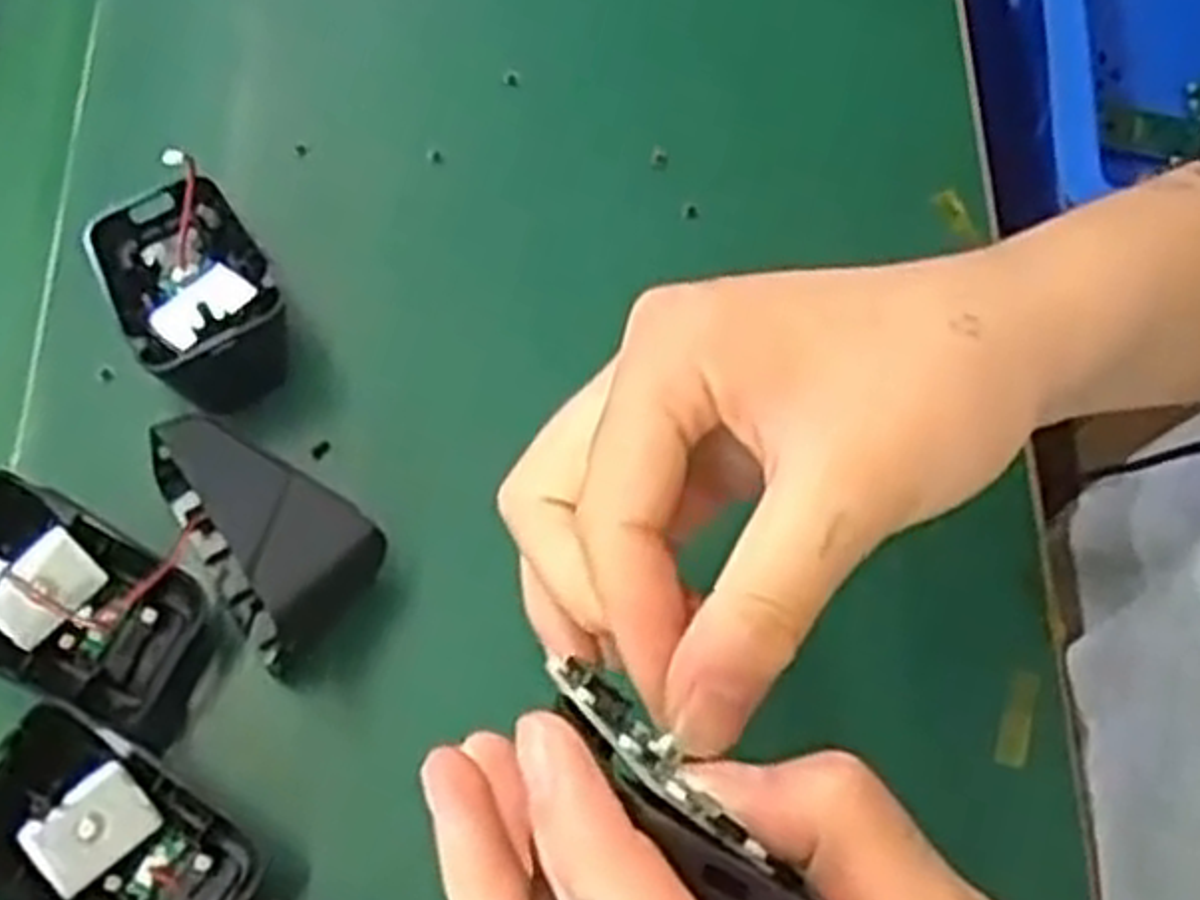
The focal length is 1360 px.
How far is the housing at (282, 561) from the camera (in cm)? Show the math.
Edges: (154, 426), (315, 645)
True span ≈ 7.3 cm
Span in pixels = √((315 − 154)² + (645 − 426)²) = 272 px
Depth = focal length × true span / span in pixels = 1360 × 7.3 / 272 = 36.5 cm
